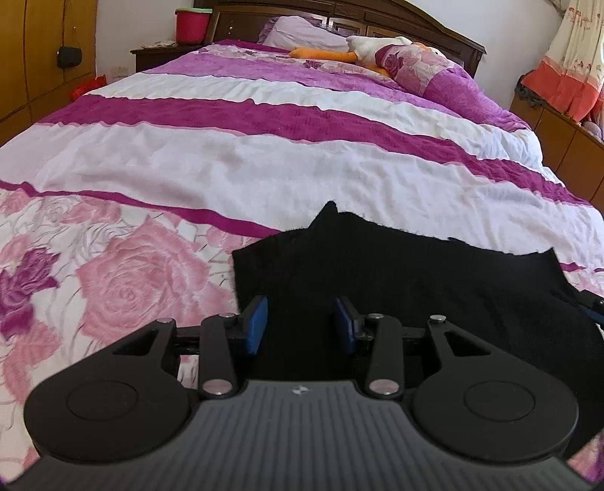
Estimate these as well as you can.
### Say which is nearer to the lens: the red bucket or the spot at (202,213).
The spot at (202,213), it seems.

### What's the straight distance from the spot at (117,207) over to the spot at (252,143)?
The distance is about 7.5 inches.

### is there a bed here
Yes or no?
Yes.

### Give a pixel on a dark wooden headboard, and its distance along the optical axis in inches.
(377,22), 57.5 inches

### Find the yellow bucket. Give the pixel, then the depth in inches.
I can't answer that: there isn't a yellow bucket in the photo.

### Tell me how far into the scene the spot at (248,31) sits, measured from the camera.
About 56.5 inches.

